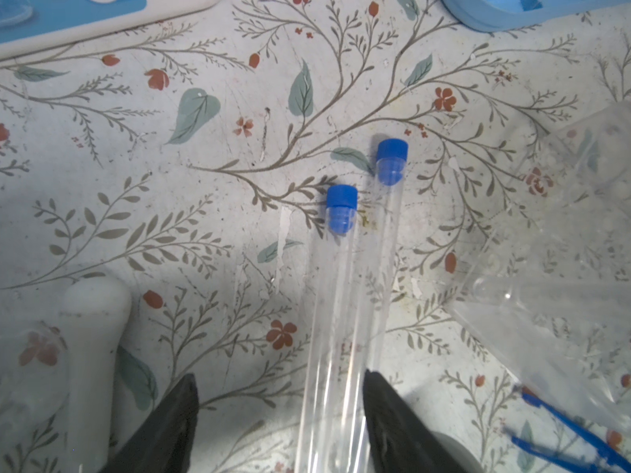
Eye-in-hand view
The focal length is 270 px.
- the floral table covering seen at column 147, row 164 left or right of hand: left
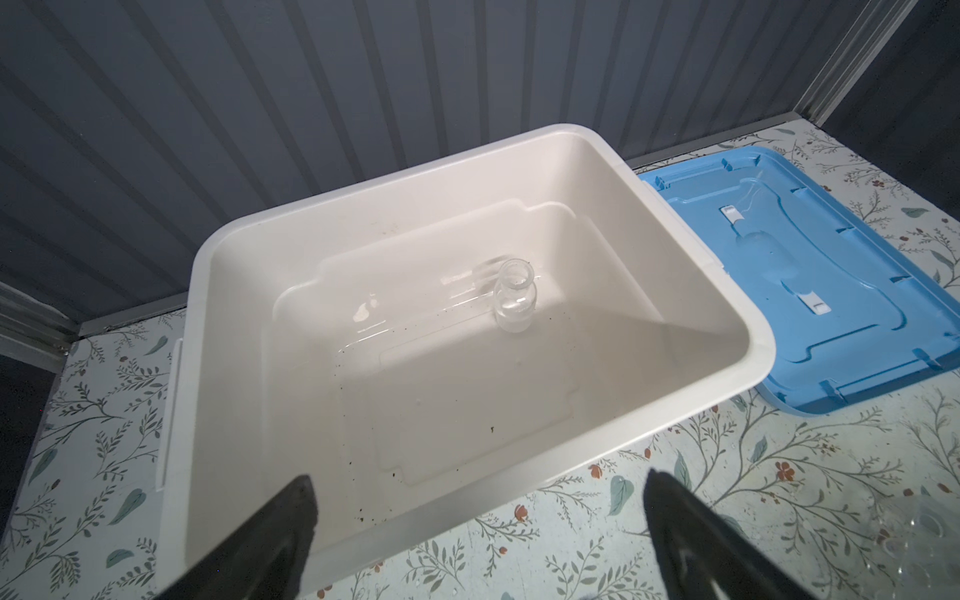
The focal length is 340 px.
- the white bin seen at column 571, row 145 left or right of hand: right
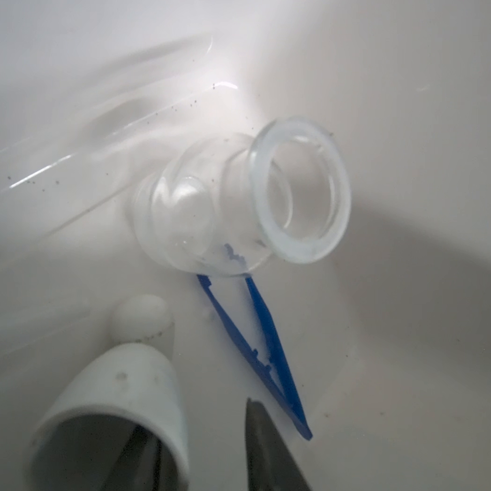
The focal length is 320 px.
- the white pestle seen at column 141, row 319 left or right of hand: left
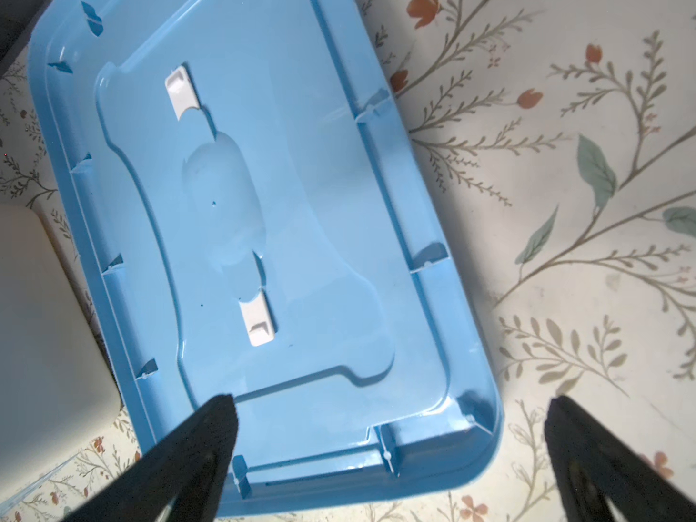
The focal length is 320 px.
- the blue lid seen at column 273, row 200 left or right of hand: left
